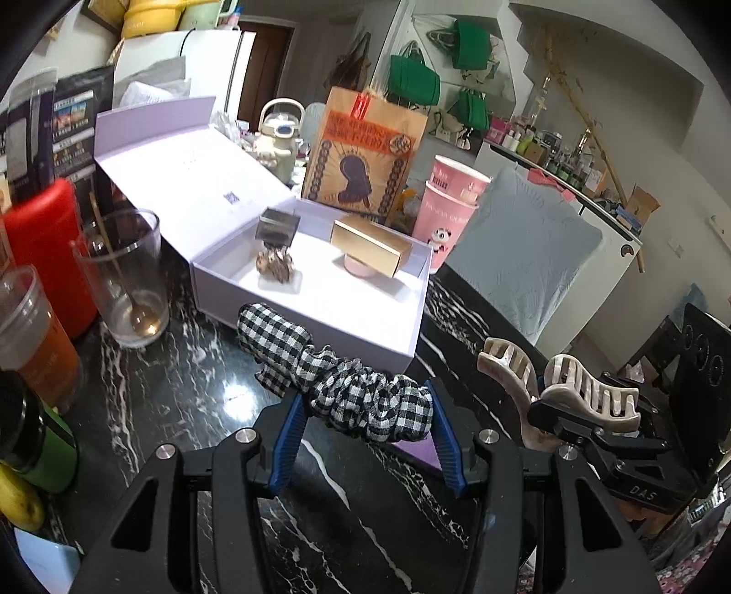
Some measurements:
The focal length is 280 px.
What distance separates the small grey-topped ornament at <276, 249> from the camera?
12.3 inches
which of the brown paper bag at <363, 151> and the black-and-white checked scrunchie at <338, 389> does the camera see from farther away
the brown paper bag
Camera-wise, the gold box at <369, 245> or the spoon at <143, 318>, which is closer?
the spoon
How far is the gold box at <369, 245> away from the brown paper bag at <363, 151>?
6.2 inches
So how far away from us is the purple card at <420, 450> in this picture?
8.1 inches
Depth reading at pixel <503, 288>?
33.4 inches
